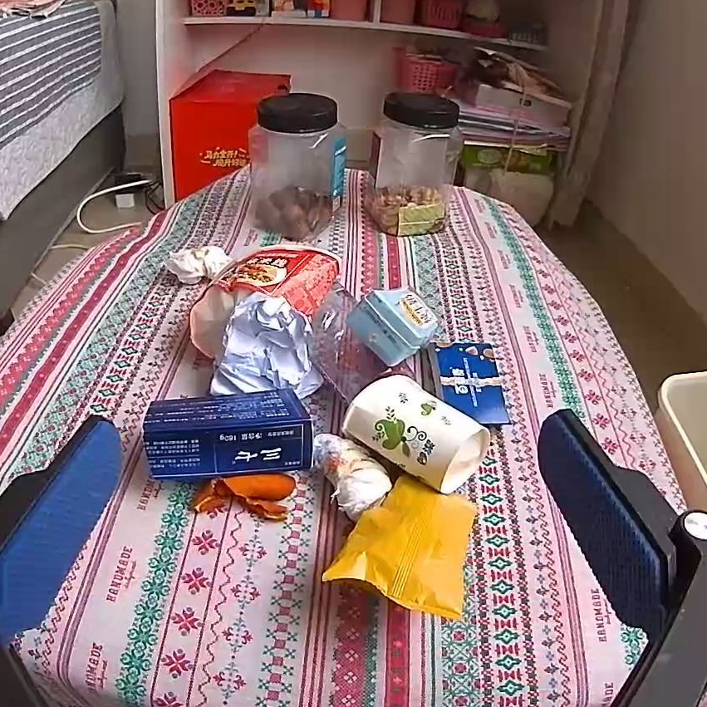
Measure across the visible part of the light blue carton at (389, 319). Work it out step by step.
Actual size ≈ 5.7 cm
Endpoints: (365, 295), (419, 349)
Size in the image = √((419 − 365)² + (349 − 295)²) = 76 px
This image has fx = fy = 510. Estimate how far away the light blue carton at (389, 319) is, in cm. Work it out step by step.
Depth = focal length × actual size ÷ size in the image = 510 × 5.7 ÷ 76 = 38.2 cm
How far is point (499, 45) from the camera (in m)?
1.22
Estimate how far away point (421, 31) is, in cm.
120.4
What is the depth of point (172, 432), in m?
0.30
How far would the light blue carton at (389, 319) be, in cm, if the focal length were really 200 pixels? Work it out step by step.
Depth = focal length × actual size ÷ size in the image = 200 × 5.7 ÷ 76 = 15.0 cm
